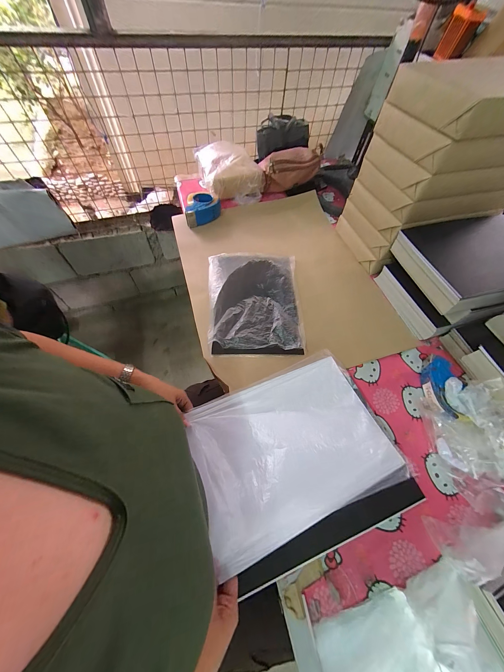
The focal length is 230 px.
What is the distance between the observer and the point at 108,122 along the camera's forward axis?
2.854 ft

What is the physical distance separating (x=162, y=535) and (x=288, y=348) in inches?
18.82

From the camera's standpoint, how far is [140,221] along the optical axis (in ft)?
3.778

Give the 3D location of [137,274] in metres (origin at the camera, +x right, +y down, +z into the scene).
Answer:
(-0.668, -0.362, 1.324)

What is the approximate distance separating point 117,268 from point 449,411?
151.0 centimetres

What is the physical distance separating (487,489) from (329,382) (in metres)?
0.359

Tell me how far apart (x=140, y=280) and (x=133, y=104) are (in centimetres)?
77.6

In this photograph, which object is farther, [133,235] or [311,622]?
[133,235]

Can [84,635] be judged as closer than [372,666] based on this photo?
Yes

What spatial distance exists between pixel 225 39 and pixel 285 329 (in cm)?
104.2

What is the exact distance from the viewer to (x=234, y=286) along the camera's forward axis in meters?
0.689

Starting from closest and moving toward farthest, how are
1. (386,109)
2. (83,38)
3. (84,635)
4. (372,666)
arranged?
(84,635)
(372,666)
(386,109)
(83,38)

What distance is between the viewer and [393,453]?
446mm

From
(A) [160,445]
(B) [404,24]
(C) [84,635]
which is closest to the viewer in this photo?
(C) [84,635]

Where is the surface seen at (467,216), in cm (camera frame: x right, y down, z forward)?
(63.6, -35.3, 66.7)

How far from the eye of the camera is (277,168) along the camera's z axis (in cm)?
89.6

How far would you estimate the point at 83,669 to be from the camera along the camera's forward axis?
4.91 inches

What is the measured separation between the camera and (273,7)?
1589 millimetres

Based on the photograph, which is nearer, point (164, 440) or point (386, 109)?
point (164, 440)

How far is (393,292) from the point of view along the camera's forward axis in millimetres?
737

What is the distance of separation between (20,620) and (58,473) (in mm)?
70

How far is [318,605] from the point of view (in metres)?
0.387

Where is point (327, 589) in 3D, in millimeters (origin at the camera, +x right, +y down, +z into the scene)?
(132, 444, 396)
